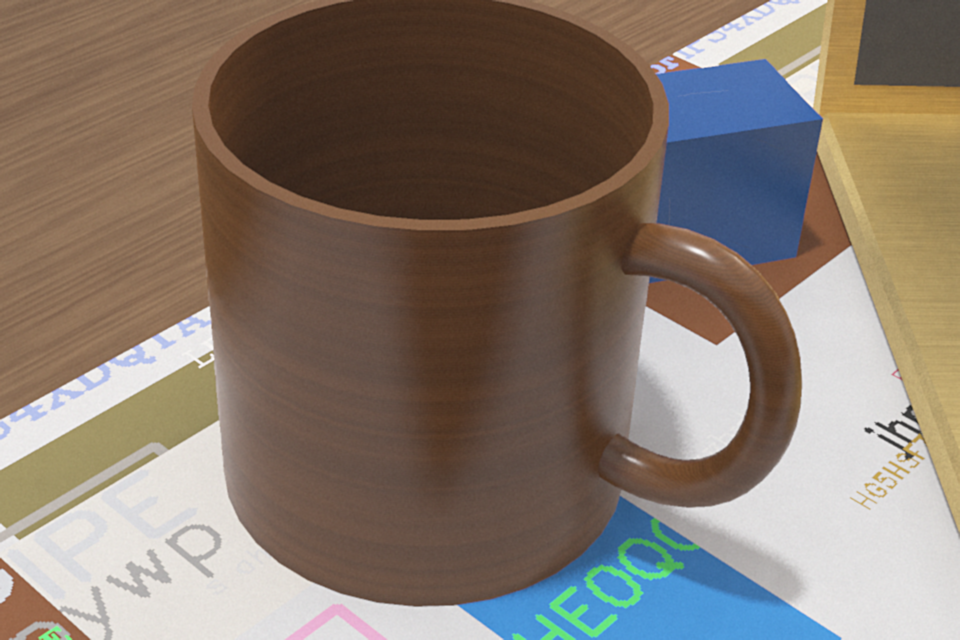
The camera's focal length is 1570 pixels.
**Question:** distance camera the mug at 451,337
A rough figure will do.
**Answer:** About 280 millimeters.

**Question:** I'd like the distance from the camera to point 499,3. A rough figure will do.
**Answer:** About 333 millimeters.

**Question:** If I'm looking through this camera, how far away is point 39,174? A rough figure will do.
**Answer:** About 1826 millimeters.

